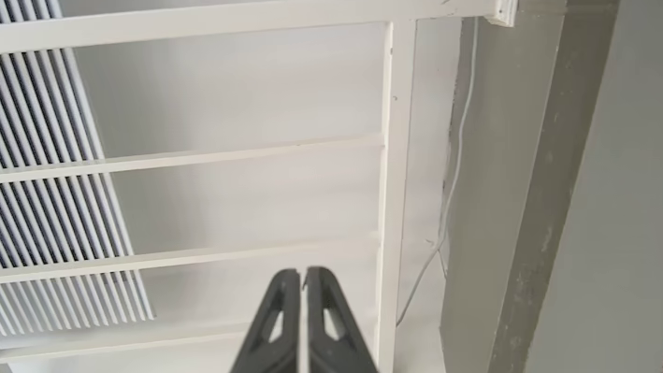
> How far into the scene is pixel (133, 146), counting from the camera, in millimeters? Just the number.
989
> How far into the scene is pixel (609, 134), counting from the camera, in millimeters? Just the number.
659
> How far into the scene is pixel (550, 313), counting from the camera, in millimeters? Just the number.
806
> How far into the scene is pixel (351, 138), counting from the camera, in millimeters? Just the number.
796
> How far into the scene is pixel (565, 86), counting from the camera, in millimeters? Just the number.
664
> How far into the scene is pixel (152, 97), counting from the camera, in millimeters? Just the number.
959
